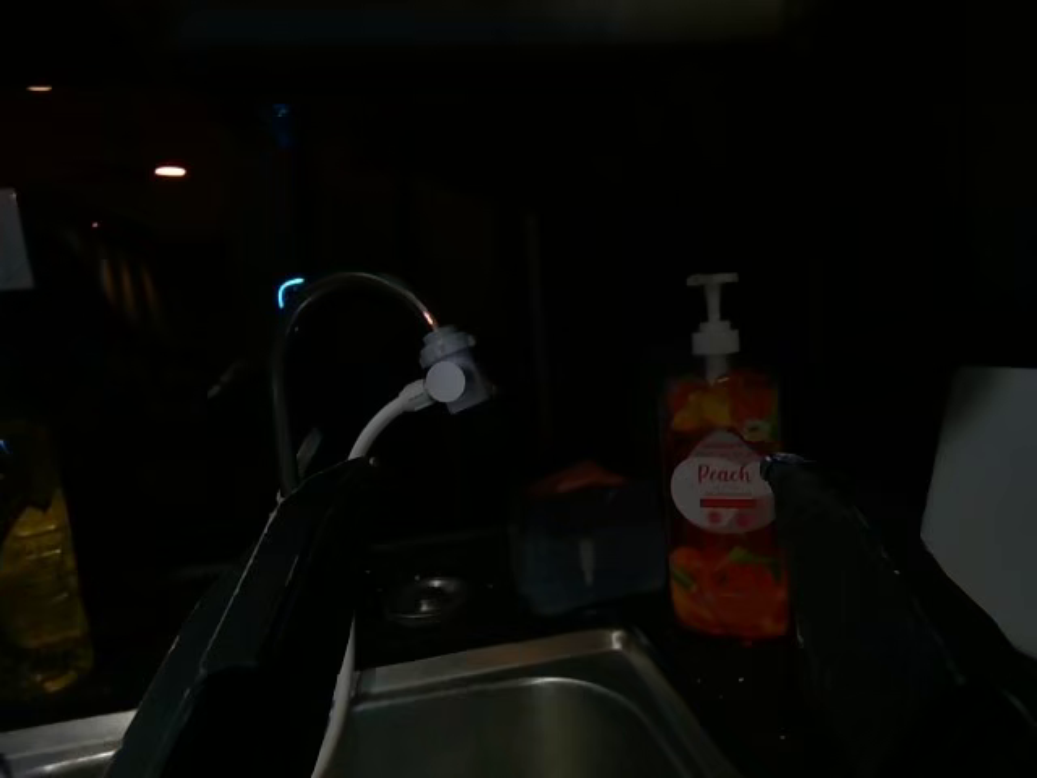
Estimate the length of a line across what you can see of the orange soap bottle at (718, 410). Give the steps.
Actual size ≈ 26.1 cm
Opposite edges: (711, 276), (730, 635)
Size in the image = √((730 - 711)² + (635 - 276)²) = 360 px
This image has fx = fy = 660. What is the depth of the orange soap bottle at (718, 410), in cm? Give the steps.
Distance from the camera = focal length · actual size / size in the image = 660 · 26.1 / 360 = 47.9 cm
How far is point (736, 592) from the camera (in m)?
0.466
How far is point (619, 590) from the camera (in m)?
0.554
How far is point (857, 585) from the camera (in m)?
0.078
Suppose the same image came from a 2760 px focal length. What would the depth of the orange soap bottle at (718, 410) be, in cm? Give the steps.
Distance from the camera = focal length · actual size / size in the image = 2760 · 26.1 / 360 = 200.1 cm
